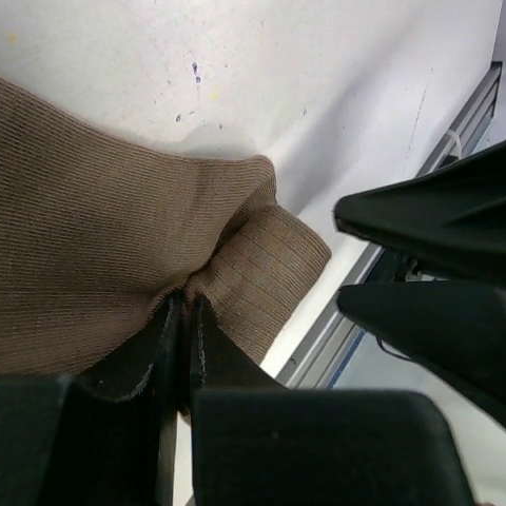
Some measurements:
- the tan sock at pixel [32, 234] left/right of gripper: left
